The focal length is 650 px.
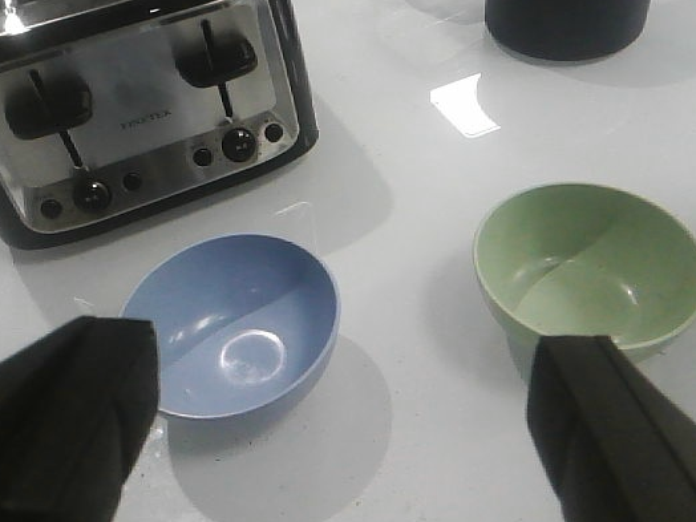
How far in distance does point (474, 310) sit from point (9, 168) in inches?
13.01

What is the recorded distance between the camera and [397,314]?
44.7 cm

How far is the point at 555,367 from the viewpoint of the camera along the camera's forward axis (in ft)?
0.331

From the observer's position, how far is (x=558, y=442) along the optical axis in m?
0.099

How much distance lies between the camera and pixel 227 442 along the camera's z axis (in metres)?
0.396

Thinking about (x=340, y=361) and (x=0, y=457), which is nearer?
(x=0, y=457)

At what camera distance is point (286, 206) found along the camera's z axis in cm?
52.8

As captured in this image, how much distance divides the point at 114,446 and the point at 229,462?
1.022 ft

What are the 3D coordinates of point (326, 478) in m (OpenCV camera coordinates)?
(-0.012, 0.122, 0.376)

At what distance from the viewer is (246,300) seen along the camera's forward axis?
1.470 feet

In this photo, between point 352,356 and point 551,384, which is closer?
point 551,384

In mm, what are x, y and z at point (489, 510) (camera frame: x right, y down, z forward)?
(75, 132, 357)

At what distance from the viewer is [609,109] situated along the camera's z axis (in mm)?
572

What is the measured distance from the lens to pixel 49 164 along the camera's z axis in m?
0.461

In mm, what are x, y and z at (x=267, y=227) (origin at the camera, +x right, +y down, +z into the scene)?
(-64, -26, 514)

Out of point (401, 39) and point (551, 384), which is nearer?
point (551, 384)

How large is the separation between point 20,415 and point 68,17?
392 millimetres

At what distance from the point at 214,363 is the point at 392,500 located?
144 millimetres

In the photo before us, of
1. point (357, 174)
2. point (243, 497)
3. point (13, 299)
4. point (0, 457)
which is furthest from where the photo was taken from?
point (357, 174)

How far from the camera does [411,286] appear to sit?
461mm

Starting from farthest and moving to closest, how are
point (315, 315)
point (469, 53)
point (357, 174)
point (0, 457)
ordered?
1. point (469, 53)
2. point (357, 174)
3. point (315, 315)
4. point (0, 457)

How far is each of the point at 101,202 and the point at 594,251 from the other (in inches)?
14.00

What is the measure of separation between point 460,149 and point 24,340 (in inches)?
14.44
